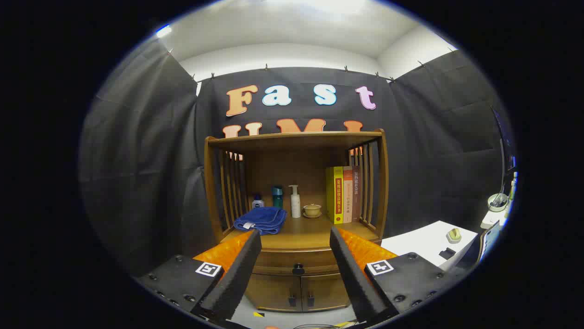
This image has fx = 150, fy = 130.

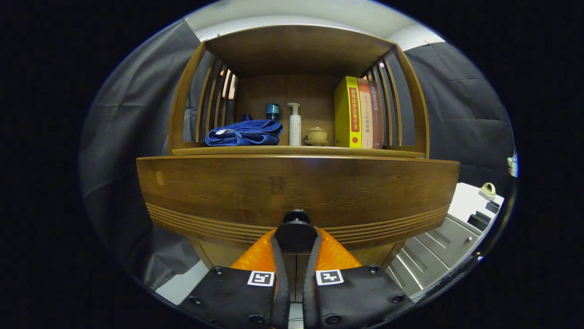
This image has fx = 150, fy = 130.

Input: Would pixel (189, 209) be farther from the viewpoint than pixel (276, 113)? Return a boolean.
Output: false
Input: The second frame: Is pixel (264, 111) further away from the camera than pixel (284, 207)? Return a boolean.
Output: true
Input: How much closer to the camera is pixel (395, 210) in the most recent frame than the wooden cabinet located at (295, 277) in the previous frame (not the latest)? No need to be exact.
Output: 23 cm
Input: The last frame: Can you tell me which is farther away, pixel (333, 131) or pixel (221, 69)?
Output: pixel (333, 131)
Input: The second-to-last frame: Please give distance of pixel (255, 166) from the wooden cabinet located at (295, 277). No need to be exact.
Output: approx. 71 cm
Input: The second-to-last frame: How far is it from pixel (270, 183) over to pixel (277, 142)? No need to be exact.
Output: approx. 40 cm
